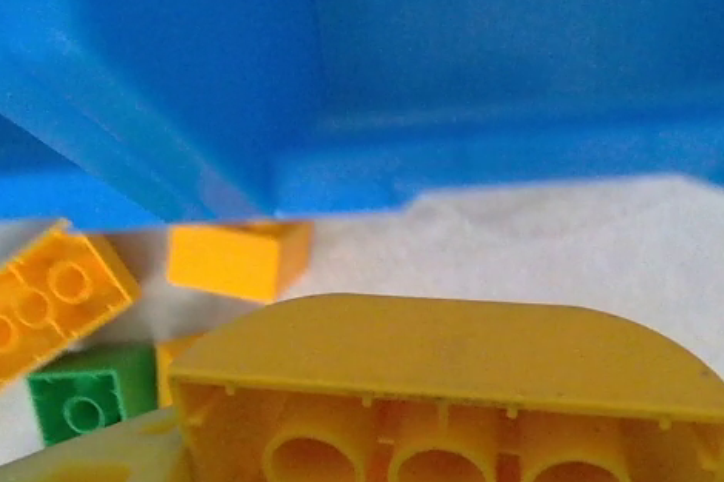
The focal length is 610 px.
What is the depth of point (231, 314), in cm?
20.5
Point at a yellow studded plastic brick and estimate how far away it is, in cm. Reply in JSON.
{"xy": [367, 431], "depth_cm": 7.4}
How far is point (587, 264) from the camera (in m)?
0.190
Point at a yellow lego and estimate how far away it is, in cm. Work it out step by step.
Position in the image: (65, 284)
Opposite edges: (6, 263), (67, 344)
Size in pixels = sqrt((67 - 6)^2 + (344 - 263)^2) = 101 px
Real size ≈ 3.1 cm
Depth = focal length * real size / size in pixels = 610 * 3.1 / 101 = 18.7 cm
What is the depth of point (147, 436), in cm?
7.6
